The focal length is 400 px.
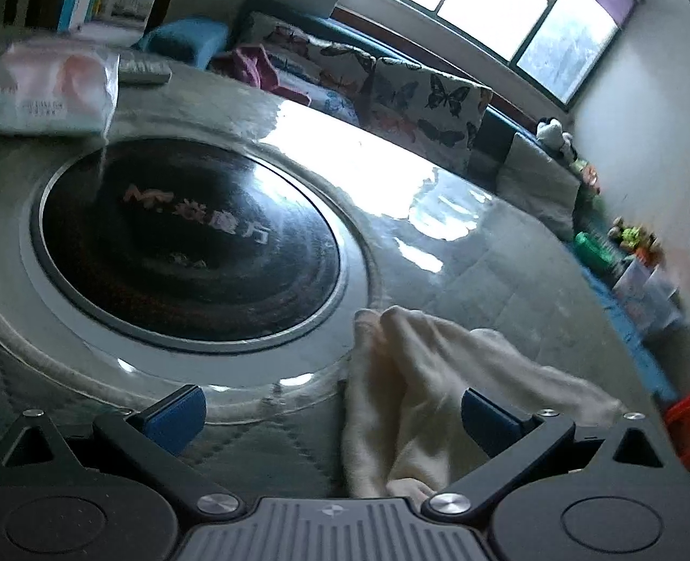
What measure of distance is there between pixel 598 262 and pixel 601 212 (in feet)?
1.686

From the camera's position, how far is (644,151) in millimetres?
2003

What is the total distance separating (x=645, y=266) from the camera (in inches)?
70.17

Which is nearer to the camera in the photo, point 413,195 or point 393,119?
point 413,195

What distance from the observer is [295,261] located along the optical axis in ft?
0.937

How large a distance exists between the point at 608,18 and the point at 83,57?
356.6 cm

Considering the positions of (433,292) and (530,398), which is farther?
(433,292)

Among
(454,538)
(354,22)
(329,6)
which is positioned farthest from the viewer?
(354,22)

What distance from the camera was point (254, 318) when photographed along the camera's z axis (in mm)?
230

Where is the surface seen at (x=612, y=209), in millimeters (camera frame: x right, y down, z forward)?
(1789, -486, 2203)

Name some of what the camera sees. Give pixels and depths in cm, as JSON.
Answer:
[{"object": "desk", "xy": [520, 248], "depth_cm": 54.0}, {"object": "glossy bench", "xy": [332, 141], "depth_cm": 49.1}]

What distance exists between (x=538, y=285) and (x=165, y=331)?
1.473 ft

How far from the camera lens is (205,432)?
16.3 centimetres

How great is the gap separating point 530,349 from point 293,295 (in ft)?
0.778

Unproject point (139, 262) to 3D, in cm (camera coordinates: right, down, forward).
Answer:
(-12.2, -1.2, 21.7)

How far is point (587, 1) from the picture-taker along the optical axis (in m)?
2.068

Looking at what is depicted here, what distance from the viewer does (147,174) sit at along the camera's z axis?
10.89 inches

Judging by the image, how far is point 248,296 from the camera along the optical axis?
240 mm
